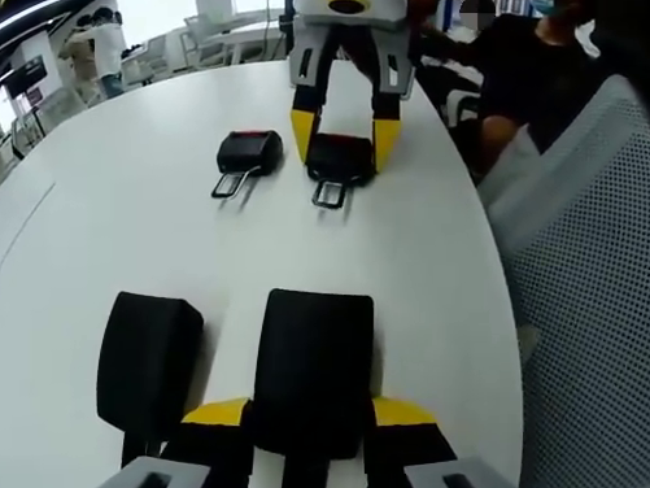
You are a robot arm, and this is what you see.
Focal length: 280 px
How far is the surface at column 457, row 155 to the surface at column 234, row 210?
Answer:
approximately 23.3 cm
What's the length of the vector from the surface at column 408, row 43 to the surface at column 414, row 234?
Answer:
approximately 15.8 cm
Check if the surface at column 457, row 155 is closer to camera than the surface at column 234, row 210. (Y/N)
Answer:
N
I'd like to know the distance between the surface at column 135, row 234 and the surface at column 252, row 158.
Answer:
approximately 11.6 cm
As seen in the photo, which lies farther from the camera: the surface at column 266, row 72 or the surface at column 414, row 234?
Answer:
the surface at column 266, row 72
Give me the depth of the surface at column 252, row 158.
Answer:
approximately 21.6 cm
